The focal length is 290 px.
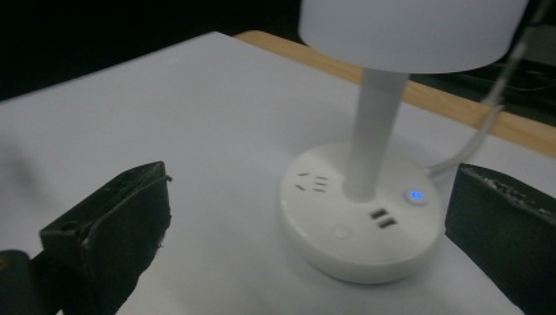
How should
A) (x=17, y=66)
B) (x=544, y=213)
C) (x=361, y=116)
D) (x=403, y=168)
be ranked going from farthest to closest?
1. (x=17, y=66)
2. (x=403, y=168)
3. (x=361, y=116)
4. (x=544, y=213)

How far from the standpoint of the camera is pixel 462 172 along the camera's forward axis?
80mm

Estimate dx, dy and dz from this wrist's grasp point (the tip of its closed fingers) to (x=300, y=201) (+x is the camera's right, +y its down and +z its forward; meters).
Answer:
(0.008, 0.025, 0.090)

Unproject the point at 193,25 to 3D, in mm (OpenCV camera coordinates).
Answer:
(-180, -282, 608)

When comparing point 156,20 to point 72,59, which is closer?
point 72,59

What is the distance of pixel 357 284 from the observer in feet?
0.61

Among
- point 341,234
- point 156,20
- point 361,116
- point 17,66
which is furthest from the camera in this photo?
point 156,20

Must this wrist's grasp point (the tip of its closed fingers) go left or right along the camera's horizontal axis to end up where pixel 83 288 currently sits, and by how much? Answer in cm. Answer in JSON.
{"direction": "left", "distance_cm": 4.8}

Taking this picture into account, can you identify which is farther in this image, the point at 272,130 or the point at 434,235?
the point at 272,130

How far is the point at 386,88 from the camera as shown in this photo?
141mm

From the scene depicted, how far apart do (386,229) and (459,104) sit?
286 millimetres

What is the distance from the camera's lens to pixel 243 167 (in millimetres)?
271

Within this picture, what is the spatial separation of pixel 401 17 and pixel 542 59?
5.417 feet

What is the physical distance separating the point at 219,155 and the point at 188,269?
11.8 centimetres

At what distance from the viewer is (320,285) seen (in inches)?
7.39

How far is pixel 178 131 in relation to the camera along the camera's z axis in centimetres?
31.5

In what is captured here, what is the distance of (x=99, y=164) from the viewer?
27.8 centimetres

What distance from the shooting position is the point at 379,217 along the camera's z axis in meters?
0.19

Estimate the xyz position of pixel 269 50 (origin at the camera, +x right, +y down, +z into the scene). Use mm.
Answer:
(-14, -191, 510)

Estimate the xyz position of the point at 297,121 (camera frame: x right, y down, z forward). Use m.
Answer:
(0.022, -0.041, 0.324)

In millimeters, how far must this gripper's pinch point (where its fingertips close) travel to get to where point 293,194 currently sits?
97

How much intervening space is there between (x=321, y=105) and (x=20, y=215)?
0.31 metres

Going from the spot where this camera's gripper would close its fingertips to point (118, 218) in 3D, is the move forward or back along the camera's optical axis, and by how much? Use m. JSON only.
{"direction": "back", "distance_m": 0.049}

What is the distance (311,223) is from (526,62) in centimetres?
159.7

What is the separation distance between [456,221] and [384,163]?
0.15 m

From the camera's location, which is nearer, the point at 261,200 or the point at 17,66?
the point at 261,200

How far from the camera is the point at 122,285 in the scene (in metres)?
0.06
